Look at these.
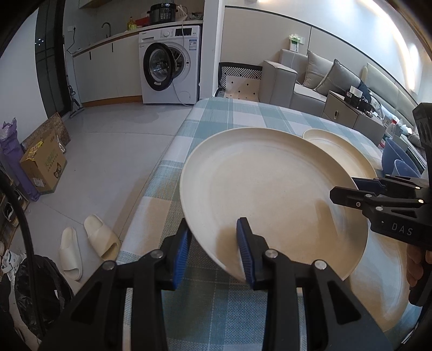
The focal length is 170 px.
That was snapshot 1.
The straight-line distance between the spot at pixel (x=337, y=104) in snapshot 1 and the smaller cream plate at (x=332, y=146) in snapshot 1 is 84.5cm.
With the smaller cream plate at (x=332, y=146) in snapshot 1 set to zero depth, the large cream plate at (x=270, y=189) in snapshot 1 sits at -14.7cm.
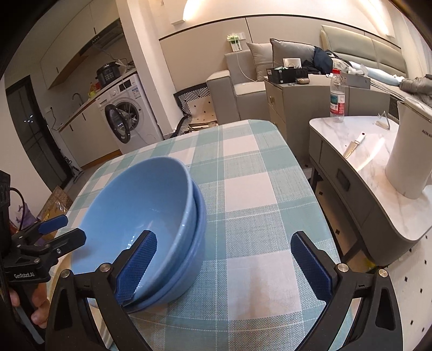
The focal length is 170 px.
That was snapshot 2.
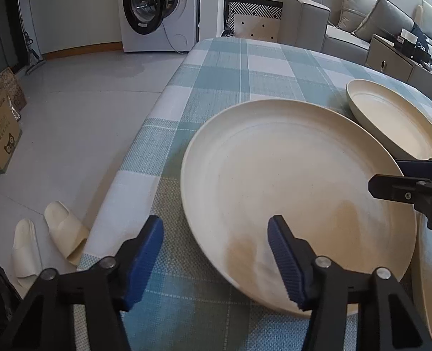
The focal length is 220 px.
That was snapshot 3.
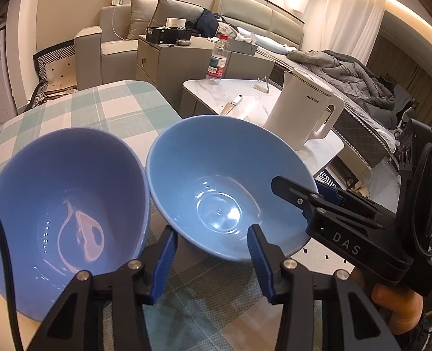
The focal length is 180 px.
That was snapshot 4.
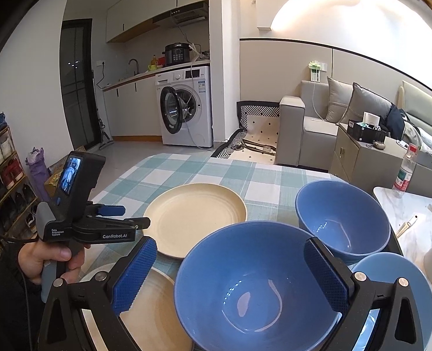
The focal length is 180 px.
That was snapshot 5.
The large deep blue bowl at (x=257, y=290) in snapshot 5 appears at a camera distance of 19.0cm.
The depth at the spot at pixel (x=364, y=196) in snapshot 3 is 16.3cm.
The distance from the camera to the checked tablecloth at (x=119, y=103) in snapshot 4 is 33.0cm.
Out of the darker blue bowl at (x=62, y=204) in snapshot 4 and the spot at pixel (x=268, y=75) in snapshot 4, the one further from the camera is the spot at pixel (x=268, y=75) in snapshot 4.
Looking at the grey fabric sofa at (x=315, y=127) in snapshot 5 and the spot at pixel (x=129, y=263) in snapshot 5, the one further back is the grey fabric sofa at (x=315, y=127) in snapshot 5.
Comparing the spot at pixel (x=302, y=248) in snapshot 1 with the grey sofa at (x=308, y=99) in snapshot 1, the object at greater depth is the grey sofa at (x=308, y=99) in snapshot 1.
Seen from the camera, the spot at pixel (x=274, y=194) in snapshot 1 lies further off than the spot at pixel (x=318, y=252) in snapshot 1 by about 4.6cm.
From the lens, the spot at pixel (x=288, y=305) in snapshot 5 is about 16.1cm away.
